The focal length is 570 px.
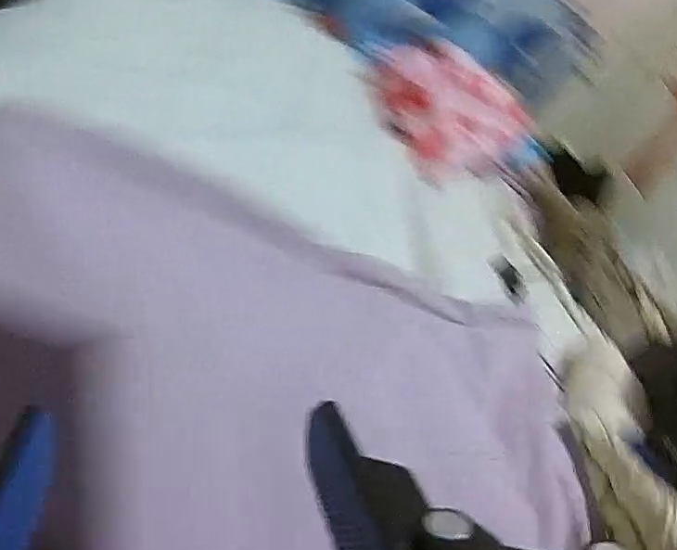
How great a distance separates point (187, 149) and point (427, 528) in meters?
0.535

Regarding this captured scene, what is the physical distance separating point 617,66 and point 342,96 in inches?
47.13

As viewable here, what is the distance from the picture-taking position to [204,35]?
0.769 m

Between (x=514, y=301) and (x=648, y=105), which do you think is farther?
(x=648, y=105)

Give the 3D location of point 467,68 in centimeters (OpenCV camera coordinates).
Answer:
(30.5, -44.4, 119.2)

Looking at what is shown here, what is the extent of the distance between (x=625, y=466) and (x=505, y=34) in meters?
1.112

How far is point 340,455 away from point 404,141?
0.953 metres

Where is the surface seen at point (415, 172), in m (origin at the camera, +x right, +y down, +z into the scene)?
(0.133, -0.169, 0.955)

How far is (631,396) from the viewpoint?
669 millimetres

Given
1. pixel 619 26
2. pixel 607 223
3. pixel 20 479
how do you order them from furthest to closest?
pixel 619 26
pixel 607 223
pixel 20 479

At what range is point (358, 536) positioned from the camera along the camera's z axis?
0.085 meters

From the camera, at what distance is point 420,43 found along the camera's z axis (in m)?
1.185

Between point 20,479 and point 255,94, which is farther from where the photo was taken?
point 255,94

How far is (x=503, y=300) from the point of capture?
0.884 metres

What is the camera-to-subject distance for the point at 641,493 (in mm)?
585

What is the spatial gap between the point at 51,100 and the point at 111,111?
2.65 inches

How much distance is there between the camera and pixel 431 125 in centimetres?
101.7

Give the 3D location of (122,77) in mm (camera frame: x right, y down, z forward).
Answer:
(-230, -222, 575)

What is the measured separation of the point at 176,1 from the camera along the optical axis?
778 mm

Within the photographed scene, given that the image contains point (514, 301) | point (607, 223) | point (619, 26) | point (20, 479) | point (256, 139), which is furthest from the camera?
point (619, 26)

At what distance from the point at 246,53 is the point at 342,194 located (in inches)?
10.95

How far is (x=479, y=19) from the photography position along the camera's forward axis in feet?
4.197
